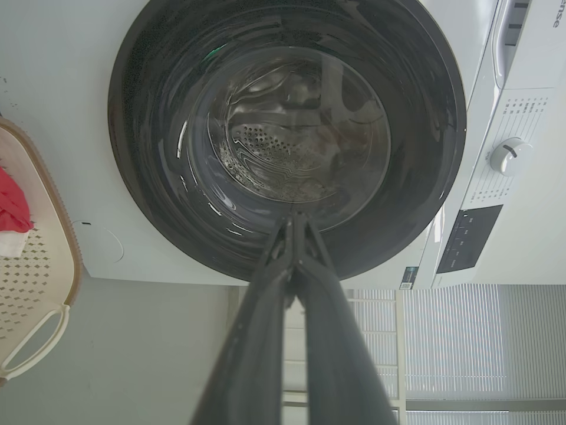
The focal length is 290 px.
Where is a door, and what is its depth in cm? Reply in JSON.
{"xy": [161, 177], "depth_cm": 44.4}
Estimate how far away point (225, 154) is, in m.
0.506
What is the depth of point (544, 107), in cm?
41.0
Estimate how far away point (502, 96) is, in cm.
39.5
